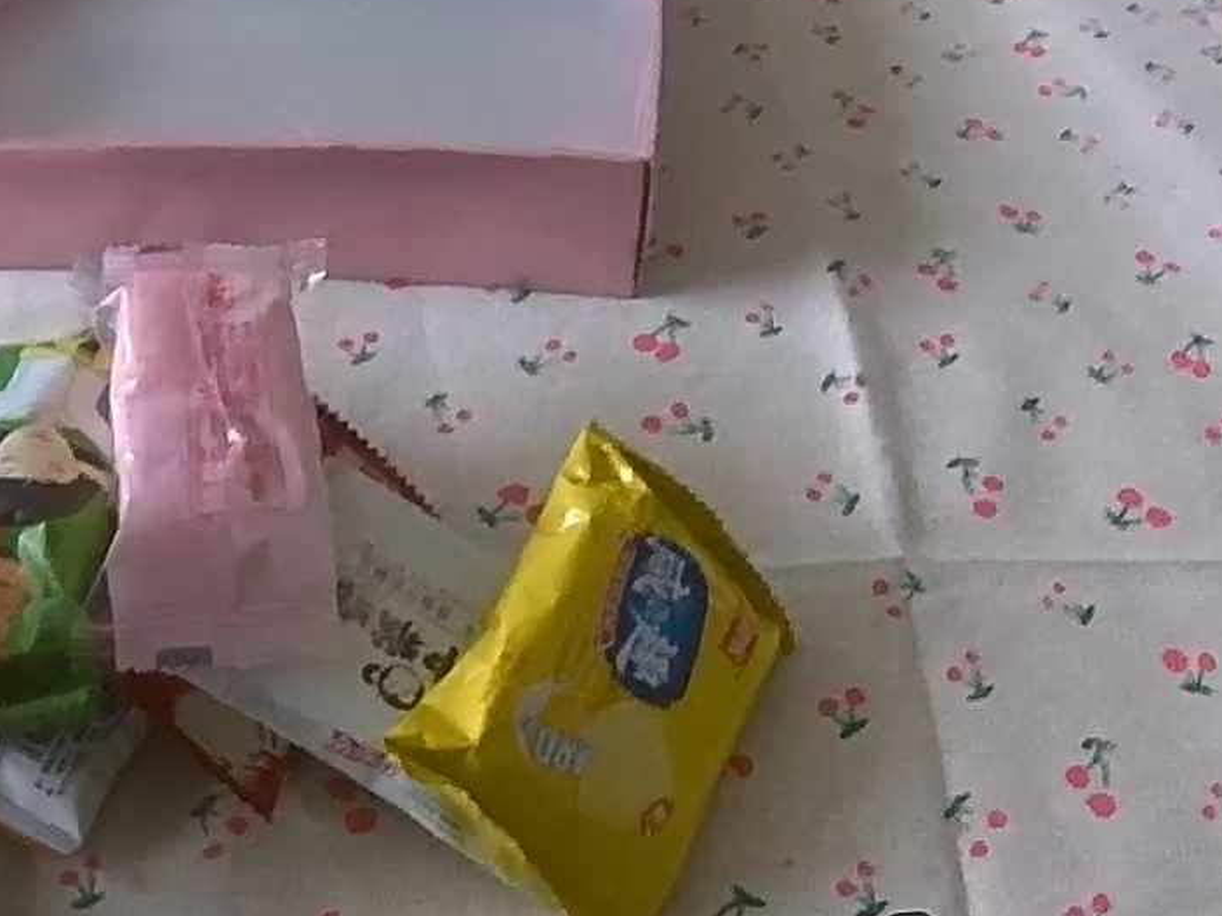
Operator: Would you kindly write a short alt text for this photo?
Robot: Several wrapped packets lie beside a pink box on a cherry-print cloth.
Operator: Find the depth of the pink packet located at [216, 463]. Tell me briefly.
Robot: Looks like 227 mm.
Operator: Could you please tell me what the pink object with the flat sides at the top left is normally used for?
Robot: Holding or storing things
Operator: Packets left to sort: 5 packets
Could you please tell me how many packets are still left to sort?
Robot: There are 5 packets left to sort.
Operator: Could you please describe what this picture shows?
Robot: A yellow packet, a pink packet, a white packet with dark red ends and a green packet lie on a pale cloth printed with red cherries, in front of a pink box.
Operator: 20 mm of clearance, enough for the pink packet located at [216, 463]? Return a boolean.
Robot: False
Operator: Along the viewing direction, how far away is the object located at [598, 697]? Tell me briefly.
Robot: Somewhere near 226 mm.
